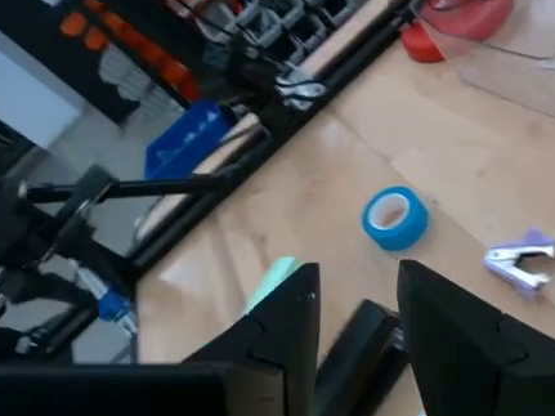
Q1. From the camera, how far is the point at (274, 349) (mm)?
A1. approx. 61 mm

Q2. Would you say the point at (148, 90) lies more than 1200 mm from where the camera is?
A2. yes

Q3. The point at (183, 303) vs the point at (170, 111): is the first one farther from the camera?
A3. no

Q4. Estimate depth: the point at (162, 34). Measure in mm.
A4. approx. 533 mm

